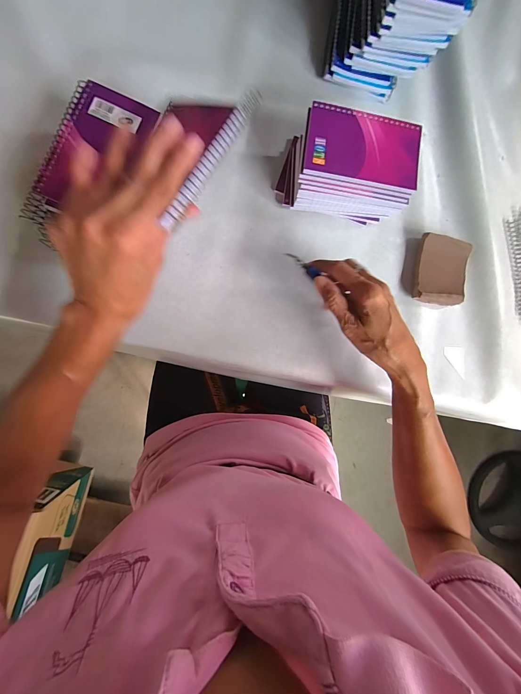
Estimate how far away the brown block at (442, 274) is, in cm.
37.4
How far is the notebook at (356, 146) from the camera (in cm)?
31.5
